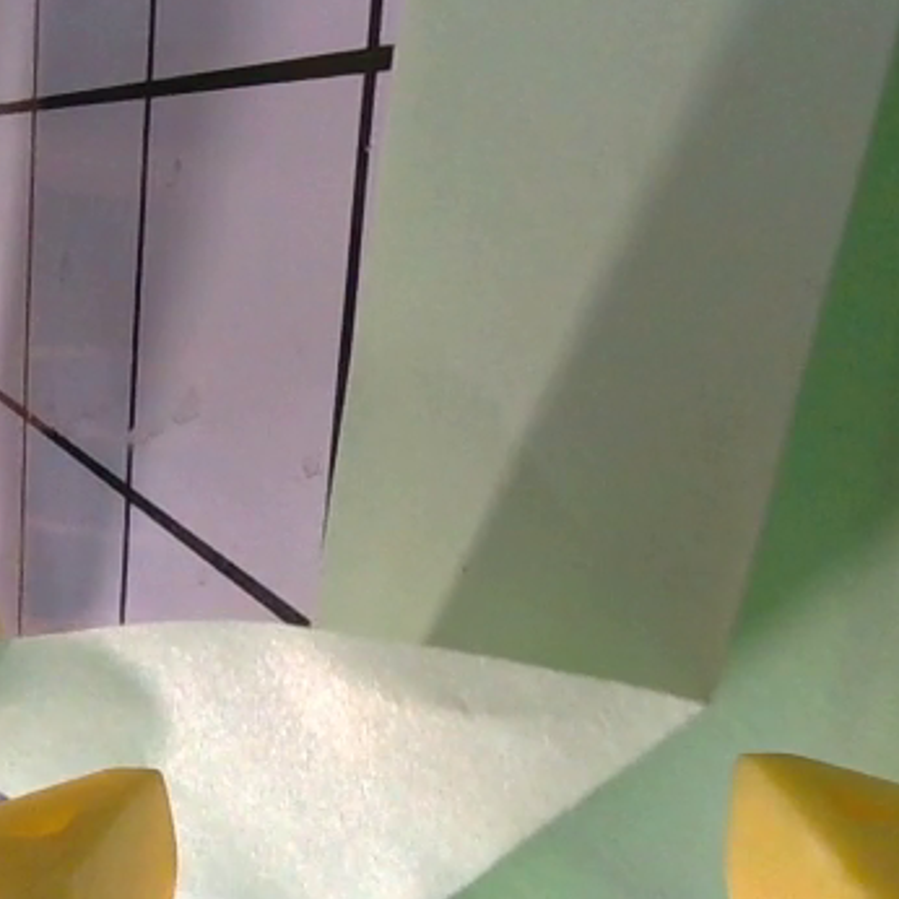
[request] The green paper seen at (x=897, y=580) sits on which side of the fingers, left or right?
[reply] Right, as far as I can tell.
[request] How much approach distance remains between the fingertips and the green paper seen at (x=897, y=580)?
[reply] About 1.3 centimetres along the axis.
